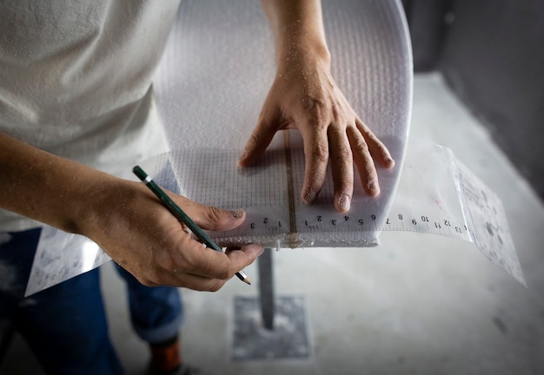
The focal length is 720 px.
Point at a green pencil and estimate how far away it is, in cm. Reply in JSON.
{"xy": [182, 215], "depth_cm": 69.1}
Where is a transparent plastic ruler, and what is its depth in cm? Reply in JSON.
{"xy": [319, 221], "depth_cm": 74.6}
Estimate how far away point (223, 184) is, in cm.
78.2
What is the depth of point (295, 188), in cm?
77.4
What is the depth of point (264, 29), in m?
0.955
